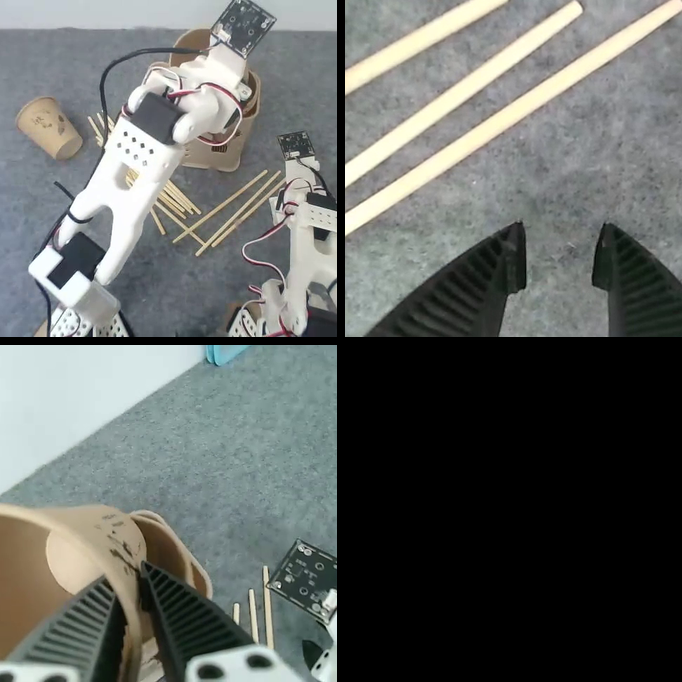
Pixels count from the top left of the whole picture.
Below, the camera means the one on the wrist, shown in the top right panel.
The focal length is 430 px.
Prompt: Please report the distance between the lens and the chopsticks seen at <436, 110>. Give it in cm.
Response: 13.4 centimetres.

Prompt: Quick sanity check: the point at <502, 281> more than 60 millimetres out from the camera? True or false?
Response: True.

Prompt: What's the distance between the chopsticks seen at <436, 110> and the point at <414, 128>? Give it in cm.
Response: 0.9 centimetres.

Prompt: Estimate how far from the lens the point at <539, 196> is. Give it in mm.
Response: 139 millimetres.

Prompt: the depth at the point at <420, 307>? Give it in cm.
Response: 9.6 centimetres.

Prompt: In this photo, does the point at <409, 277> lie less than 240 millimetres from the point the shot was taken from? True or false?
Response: True.

